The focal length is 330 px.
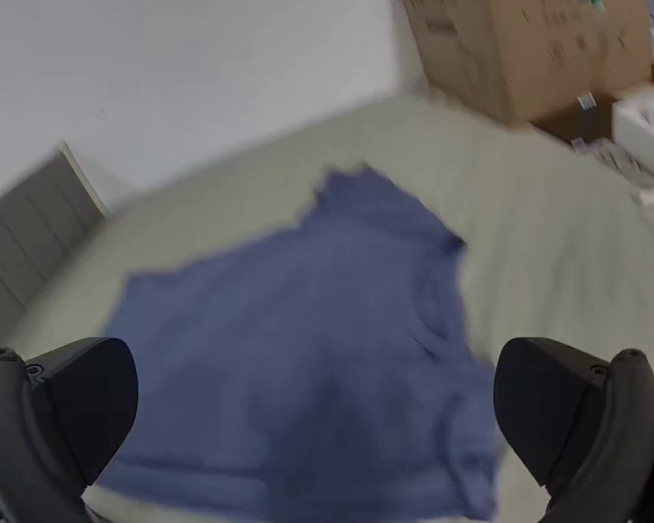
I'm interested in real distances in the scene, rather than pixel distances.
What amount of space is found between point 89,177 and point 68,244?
1.218ft

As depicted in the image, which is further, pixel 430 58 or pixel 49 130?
pixel 49 130

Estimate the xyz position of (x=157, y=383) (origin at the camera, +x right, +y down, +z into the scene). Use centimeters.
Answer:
(-24.9, 19.7, 44.6)

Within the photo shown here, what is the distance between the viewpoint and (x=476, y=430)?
0.854 feet

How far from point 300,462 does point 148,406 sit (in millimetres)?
252

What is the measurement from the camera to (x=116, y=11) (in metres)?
0.793

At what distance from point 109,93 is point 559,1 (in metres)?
1.494

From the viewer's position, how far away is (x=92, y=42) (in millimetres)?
850

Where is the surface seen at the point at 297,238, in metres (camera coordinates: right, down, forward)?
(-0.054, -0.041, 0.601)

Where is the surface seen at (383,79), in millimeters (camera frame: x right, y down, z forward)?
(213, -650, 1057)

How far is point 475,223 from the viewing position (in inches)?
18.28

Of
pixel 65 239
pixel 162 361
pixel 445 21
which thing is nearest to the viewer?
pixel 162 361

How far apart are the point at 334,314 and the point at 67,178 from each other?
1.342 metres

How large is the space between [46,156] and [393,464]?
1744 millimetres

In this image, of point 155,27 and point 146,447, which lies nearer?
point 146,447

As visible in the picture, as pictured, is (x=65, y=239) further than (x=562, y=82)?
Yes

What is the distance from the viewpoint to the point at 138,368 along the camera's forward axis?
1.580ft

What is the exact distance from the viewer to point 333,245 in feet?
1.800

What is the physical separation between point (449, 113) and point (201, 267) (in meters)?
0.723

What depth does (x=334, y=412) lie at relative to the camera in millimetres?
336

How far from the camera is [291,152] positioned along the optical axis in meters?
0.979

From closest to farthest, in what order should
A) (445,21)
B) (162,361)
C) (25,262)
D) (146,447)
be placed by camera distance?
1. (146,447)
2. (162,361)
3. (445,21)
4. (25,262)

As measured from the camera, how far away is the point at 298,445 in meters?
0.318
